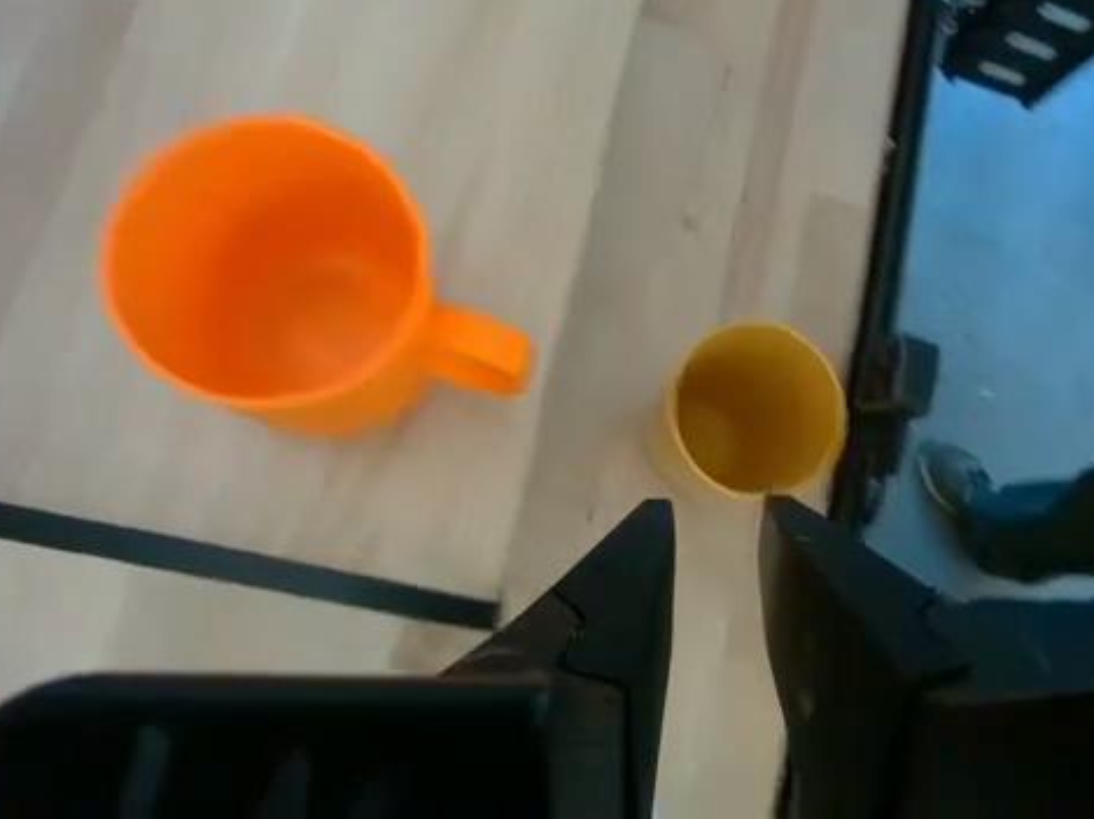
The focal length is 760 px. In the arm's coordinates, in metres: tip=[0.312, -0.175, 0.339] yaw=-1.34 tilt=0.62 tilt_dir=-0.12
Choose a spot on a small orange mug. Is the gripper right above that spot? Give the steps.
Small orange mug: pixel (276, 309)
Spot straight below the gripper: (529, 569)
Gap right in the image ≈ -0.108 m
Gap up in the image ≈ 0.091 m
Image right, in the arm's axes = (cos(yaw), sin(yaw)) = (cos(-1.34), sin(-1.34)) = (0.229, -0.973)
Image up, in the arm's axes = (-sin(yaw), cos(yaw)) = (0.973, 0.229)
Move = gap right · image right + gap up · image up = -0.108 · (0.229, -0.973) + 0.091 · (0.973, 0.229) = (0.064, 0.126) m
Goal = tip + move = (0.312, -0.175) + (0.064, 0.126) = (0.376, -0.049) m
Distance to move = √(0.064² + 0.126²) = 0.141 m
Lined up (within 0.02 m)? 0.141 ≥ 0.02, so no
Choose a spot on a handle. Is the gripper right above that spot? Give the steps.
Handle: pixel (479, 344)
Spot straight below the gripper: (529, 569)
Gap right in the image ≈ -0.035 m
Gap up in the image ≈ 0.064 m
Image right, in the arm's axes = (cos(yaw), sin(yaw)) = (cos(-1.34), sin(-1.34)) = (0.229, -0.973)
Image up, in the arm's axes = (-sin(yaw), cos(yaw)) = (0.973, 0.229)
Move = gap right · image right + gap up · image up = -0.035 · (0.229, -0.973) + 0.064 · (0.973, 0.229) = (0.054, 0.049) m
Goal = tip + move = (0.312, -0.175) + (0.054, 0.049) = (0.366, -0.126) m
Distance to move = √(0.054² + 0.049²) = 0.073 m
Lined up (within 0.02 m)? 0.073 ≥ 0.02, so no
